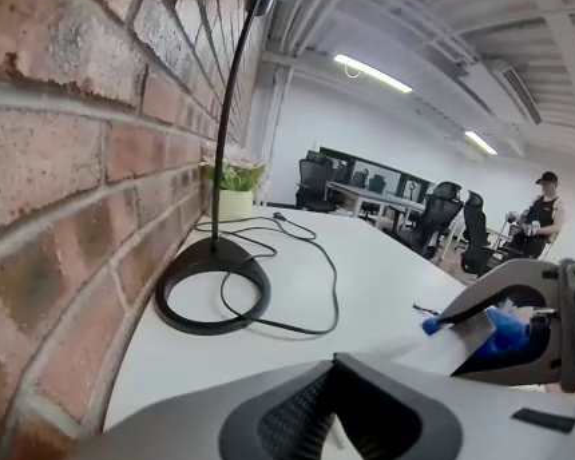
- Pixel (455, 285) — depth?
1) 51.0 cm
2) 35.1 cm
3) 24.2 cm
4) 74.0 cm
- 2
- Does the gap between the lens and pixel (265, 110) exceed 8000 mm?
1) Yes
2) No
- 2
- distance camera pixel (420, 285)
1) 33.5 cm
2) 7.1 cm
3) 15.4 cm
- 1
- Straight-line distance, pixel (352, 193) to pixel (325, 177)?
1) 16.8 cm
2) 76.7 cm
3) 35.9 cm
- 2
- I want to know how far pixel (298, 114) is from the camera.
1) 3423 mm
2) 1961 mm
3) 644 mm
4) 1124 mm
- 1
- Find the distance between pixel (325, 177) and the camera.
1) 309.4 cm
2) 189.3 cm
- 1
